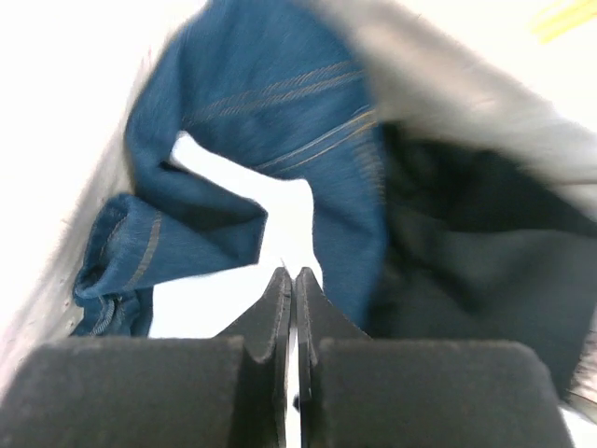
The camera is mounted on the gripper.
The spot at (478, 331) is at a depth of 18 cm.
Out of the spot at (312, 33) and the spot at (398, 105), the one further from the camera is the spot at (398, 105).
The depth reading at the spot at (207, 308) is 20 cm.
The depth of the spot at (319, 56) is 19 cm.
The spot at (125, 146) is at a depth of 16 cm.
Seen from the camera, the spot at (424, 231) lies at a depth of 24 cm.
